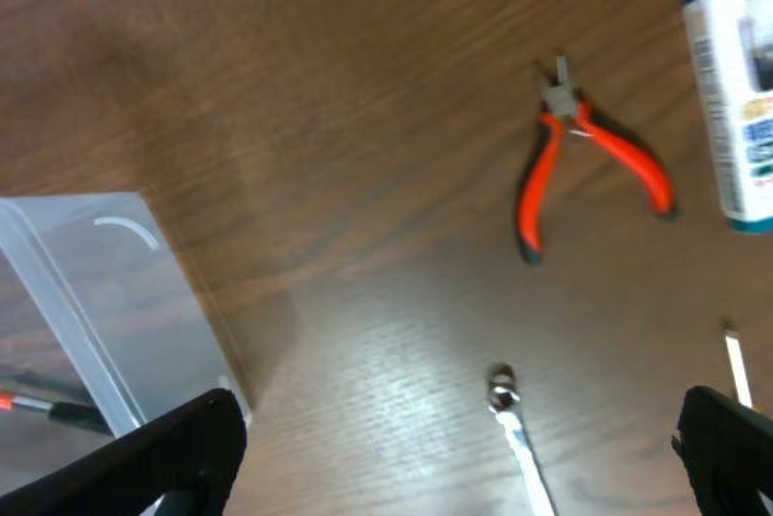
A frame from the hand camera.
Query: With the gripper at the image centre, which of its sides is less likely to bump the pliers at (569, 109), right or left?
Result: left
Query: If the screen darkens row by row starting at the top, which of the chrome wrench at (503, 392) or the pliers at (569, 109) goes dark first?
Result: the pliers
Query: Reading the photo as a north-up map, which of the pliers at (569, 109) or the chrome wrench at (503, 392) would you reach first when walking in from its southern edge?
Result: the chrome wrench
